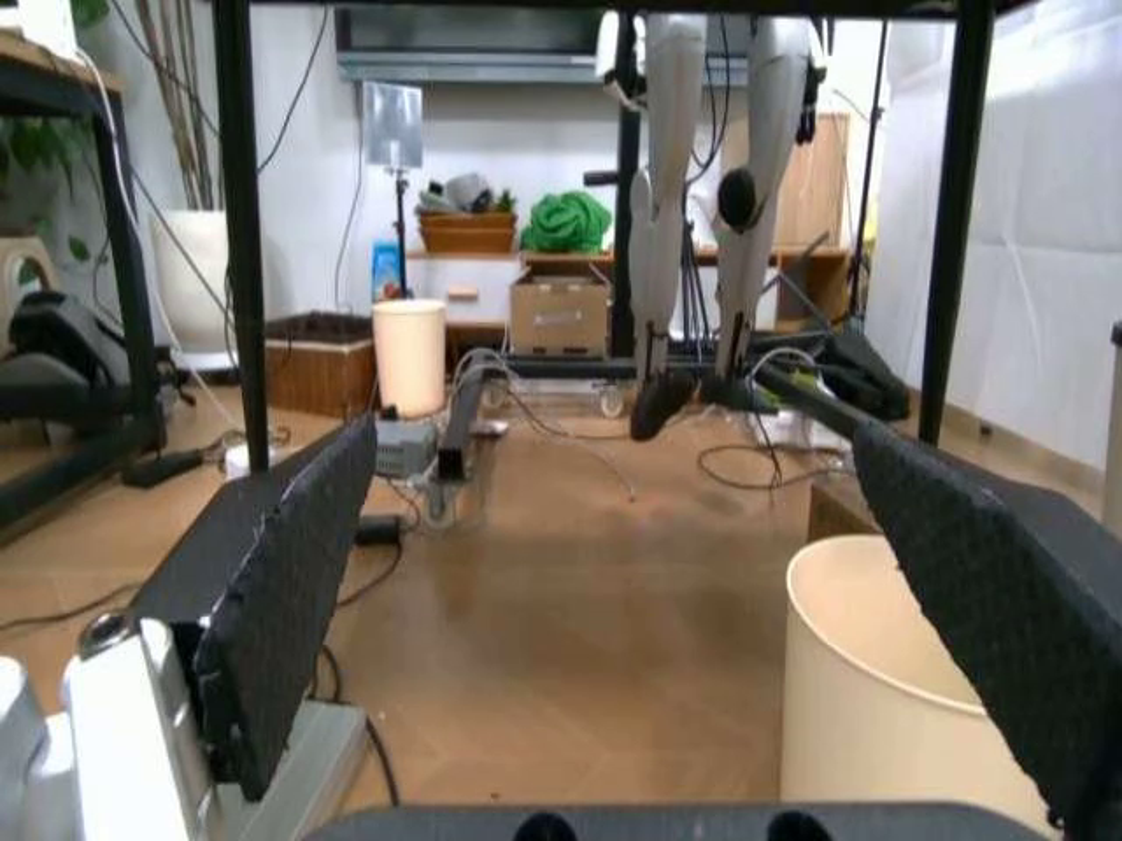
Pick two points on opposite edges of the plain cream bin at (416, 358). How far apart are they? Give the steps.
Physical size ≈ 21.0 cm
Opposite edges: (377, 358), (444, 358)
Apparent size = 444 − 377 = 67 px
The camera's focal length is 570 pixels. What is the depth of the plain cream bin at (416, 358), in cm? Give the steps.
Distance from the camera = focal length × physical size ÷ apparent size = 570 × 21.0 ÷ 67 = 178.7 cm
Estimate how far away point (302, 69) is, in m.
2.404
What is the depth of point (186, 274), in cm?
209.0
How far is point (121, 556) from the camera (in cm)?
110.1
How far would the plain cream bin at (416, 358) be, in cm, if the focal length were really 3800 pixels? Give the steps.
Distance from the camera = focal length × physical size ÷ apparent size = 3800 × 21.0 ÷ 67 = 1191.0 cm
